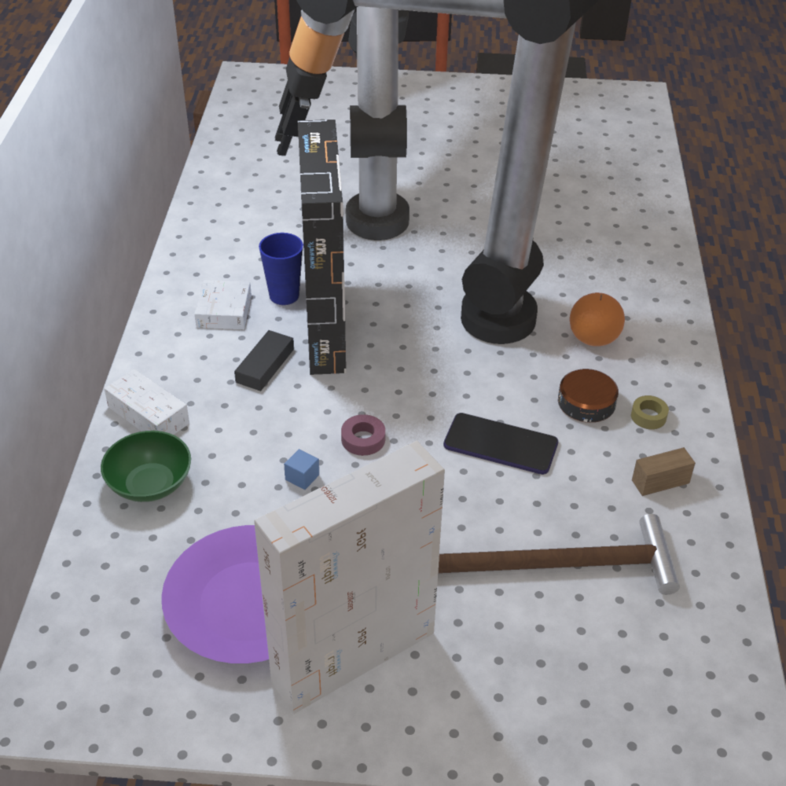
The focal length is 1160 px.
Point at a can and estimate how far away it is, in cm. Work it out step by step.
Pixel: (588, 395)
Opposite edges: (558, 390), (616, 400)
Size in the image = sqrt((616 - 558)^2 + (400 - 390)^2) = 59 px
Real size: about 8.2 cm
Depth = focal length * real size / size in the image = 1160 * 8.2 / 59 = 161.2 cm
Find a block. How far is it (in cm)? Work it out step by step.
Pixel: (264, 360)
Opposite edges: (251, 350), (277, 370)
Size in the image = sqrt((277 - 251)^2 + (370 - 350)^2) = 33 px
Real size: about 5.0 cm
Depth = focal length * real size / size in the image = 1160 * 5.0 / 33 = 175.8 cm
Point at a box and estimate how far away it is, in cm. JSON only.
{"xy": [350, 574], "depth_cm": 121.3}
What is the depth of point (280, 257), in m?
1.845
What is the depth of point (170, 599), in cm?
141.0
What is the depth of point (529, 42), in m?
1.458
